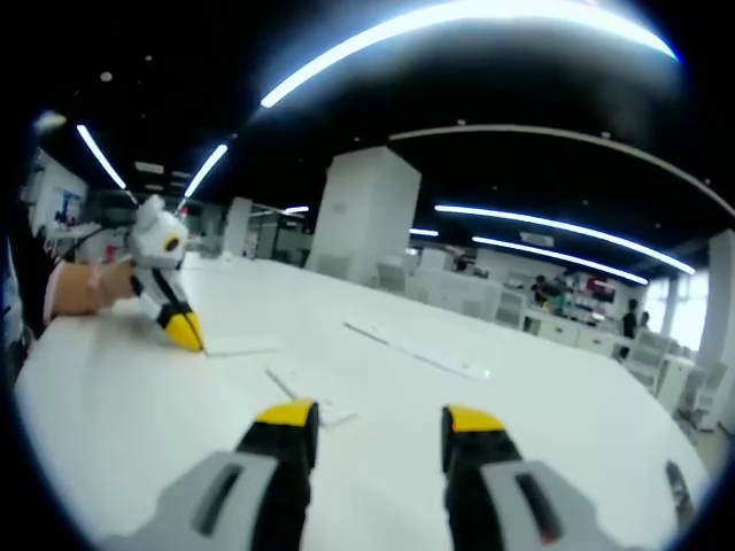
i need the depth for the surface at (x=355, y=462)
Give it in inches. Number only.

5.2

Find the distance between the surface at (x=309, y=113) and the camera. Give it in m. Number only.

2.402

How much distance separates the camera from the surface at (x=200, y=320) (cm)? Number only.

29.1

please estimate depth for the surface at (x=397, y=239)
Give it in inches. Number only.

135.9

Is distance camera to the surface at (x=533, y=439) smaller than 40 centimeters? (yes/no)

Yes.

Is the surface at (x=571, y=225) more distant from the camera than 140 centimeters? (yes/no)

Yes.

